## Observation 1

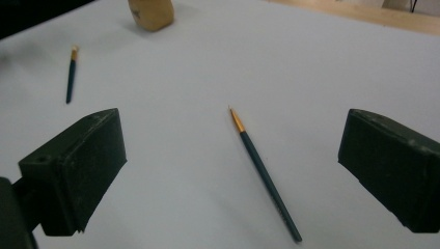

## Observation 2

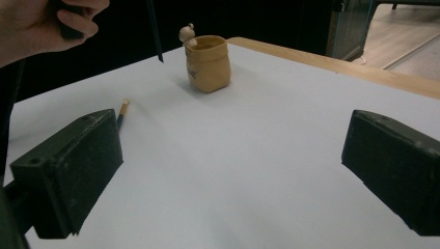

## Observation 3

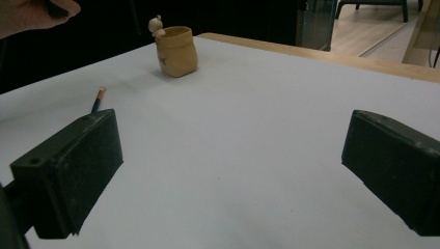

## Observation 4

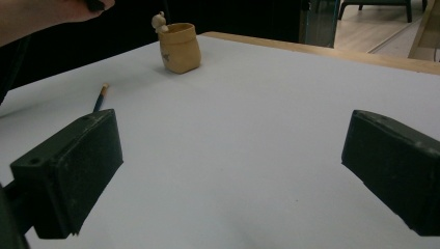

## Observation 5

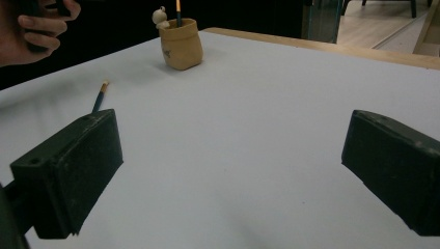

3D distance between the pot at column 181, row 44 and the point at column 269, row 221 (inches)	13.0
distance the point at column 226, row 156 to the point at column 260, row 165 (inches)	1.5
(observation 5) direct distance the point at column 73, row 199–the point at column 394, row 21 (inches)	135.6
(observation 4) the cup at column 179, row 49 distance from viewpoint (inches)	16.0
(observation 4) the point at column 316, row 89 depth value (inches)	12.5
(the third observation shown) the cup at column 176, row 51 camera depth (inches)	16.0
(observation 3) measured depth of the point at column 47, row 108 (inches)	15.8
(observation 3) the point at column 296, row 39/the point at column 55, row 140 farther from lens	point at column 296, row 39
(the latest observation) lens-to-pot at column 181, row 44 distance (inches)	15.6
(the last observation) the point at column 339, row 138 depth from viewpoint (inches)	8.8
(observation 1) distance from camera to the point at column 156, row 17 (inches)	15.6
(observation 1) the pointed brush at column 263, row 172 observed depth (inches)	7.9
